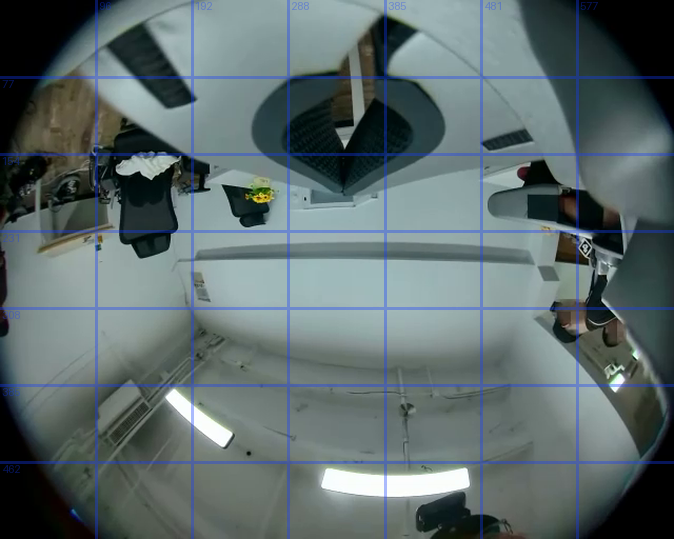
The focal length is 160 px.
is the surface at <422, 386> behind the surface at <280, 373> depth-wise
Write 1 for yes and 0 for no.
0
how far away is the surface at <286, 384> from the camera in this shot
Roughly 187cm.
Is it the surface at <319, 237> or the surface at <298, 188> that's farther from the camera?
The surface at <319, 237>.
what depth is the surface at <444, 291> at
Roughly 153cm.
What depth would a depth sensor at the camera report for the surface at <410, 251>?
Roughly 160cm.
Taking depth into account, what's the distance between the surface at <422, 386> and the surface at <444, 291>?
Roughly 132cm.
